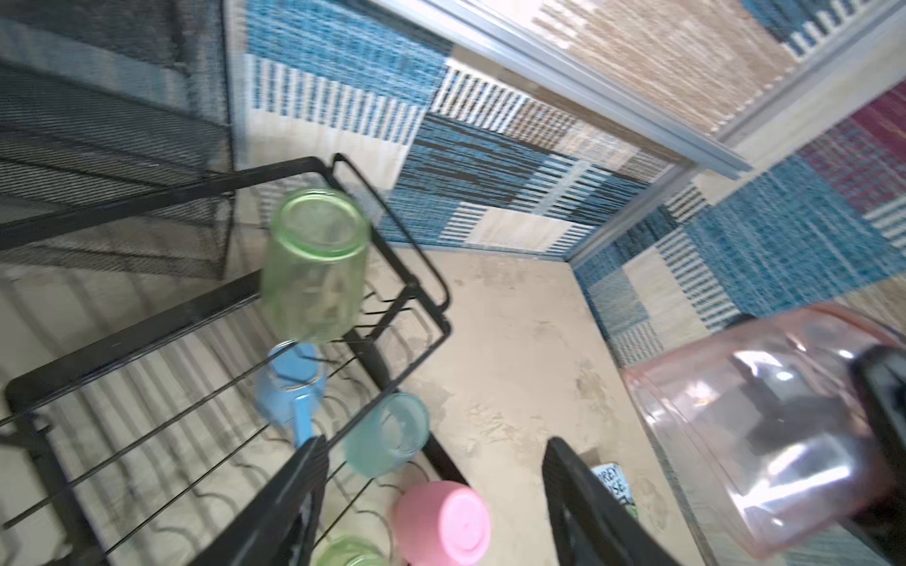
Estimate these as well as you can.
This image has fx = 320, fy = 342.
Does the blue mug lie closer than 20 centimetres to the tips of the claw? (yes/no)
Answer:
no
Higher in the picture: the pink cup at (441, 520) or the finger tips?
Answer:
the finger tips
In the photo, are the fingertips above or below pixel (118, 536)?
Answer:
above
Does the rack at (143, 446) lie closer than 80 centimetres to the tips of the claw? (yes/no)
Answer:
yes
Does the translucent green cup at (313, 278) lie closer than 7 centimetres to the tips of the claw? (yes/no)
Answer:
no
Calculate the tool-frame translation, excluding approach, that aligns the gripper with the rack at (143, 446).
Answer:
left by 29.4 centimetres, then down by 19.9 centimetres
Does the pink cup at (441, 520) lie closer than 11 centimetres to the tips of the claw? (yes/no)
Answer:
no
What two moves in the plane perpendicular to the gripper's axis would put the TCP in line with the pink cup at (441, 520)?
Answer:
right by 0.4 centimetres, then down by 24.6 centimetres
